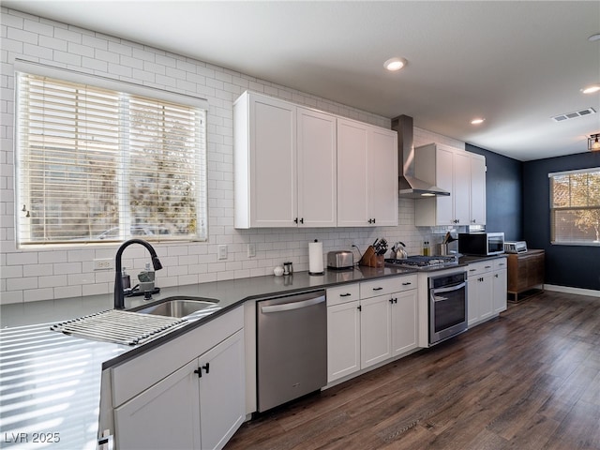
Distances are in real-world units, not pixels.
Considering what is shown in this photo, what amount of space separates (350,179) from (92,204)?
228 centimetres

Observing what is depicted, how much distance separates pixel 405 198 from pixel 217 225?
9.10 ft

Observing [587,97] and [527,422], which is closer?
[527,422]

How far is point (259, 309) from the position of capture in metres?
2.08

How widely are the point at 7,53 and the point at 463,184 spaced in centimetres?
504

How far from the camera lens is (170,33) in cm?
216

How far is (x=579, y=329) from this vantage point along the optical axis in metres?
3.99

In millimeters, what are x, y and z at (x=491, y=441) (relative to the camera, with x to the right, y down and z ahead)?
(1270, 1431, 1939)

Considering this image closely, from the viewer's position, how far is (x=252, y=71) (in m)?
2.73

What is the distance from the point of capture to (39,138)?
6.40 feet

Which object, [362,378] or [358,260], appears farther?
[358,260]

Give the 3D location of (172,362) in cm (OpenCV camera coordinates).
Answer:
(-61, 66, 141)

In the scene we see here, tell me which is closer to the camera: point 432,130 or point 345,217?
point 345,217

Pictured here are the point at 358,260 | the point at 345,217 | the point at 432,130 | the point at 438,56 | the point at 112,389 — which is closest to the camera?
the point at 112,389

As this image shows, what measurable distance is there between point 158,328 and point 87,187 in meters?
1.36

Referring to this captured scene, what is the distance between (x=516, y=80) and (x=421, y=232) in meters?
2.20

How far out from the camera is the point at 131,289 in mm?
2020

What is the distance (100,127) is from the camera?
2.15 meters

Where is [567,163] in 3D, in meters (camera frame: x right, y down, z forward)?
(5.52, -1.27, 6.04)

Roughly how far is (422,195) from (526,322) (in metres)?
2.51

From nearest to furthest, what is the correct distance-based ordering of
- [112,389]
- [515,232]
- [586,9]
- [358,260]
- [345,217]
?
[112,389]
[586,9]
[345,217]
[358,260]
[515,232]

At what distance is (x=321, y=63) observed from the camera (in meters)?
2.58

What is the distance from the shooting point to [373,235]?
381 cm
